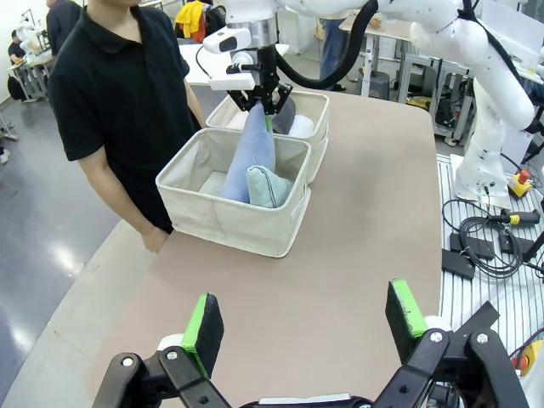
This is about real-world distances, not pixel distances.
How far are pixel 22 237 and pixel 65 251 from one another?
0.430 metres

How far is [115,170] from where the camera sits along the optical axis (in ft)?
2.238

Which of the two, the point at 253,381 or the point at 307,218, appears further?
the point at 307,218

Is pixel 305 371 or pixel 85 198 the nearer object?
pixel 305 371

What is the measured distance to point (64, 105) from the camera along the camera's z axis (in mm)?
491

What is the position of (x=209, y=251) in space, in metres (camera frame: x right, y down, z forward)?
(-0.117, 0.085, 0.637)

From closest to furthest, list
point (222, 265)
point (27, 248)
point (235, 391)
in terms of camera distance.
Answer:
point (235, 391) → point (222, 265) → point (27, 248)

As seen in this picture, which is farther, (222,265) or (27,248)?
(27,248)

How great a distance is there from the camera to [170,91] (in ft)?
2.155

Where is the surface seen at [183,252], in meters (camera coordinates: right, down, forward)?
(-0.172, 0.087, 0.628)

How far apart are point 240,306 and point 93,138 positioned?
1.498 ft

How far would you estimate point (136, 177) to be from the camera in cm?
70.4

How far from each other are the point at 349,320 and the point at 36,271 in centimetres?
180.4

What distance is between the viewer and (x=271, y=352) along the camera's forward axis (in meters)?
0.494

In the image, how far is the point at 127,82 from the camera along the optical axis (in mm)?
546

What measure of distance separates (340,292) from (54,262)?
1.714 m

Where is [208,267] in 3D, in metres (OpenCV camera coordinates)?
(-0.114, 0.114, 0.607)

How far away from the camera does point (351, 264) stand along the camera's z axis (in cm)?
64.0

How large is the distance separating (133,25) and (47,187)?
2.058m

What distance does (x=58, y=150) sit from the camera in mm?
2351

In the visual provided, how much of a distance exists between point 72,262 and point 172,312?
1416 mm

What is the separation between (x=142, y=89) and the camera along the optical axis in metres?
0.581

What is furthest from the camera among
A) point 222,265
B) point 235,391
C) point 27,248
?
point 27,248
